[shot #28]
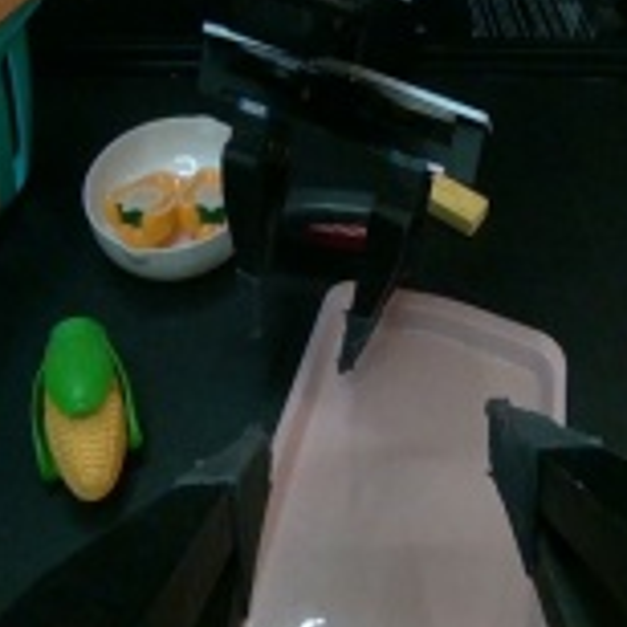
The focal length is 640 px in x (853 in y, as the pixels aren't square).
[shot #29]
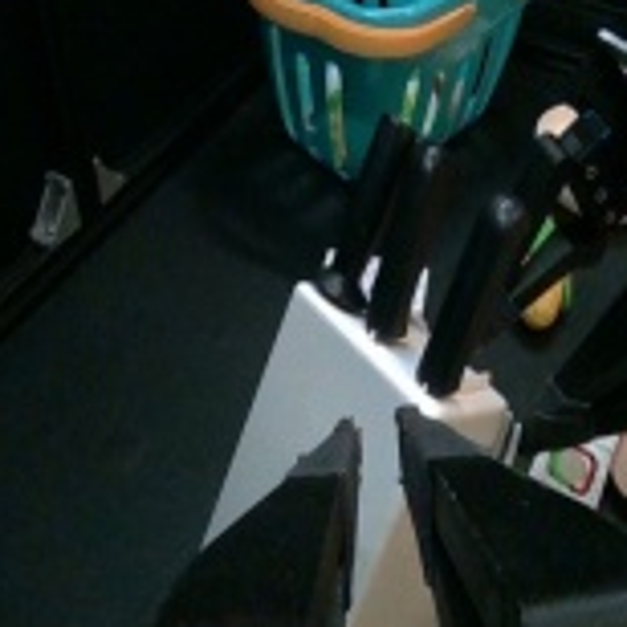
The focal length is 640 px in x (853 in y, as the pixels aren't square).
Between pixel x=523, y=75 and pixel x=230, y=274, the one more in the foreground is pixel x=230, y=274.
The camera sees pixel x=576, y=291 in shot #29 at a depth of 44.7 cm.
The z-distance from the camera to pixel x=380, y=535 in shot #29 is 21.0 cm.
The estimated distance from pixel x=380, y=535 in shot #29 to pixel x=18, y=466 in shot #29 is 22.5 cm.
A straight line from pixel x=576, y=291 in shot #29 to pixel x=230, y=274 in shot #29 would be 24.7 cm long.
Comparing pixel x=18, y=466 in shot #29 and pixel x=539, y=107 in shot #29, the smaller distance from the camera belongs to pixel x=18, y=466 in shot #29.
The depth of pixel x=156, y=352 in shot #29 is 39.6 cm.
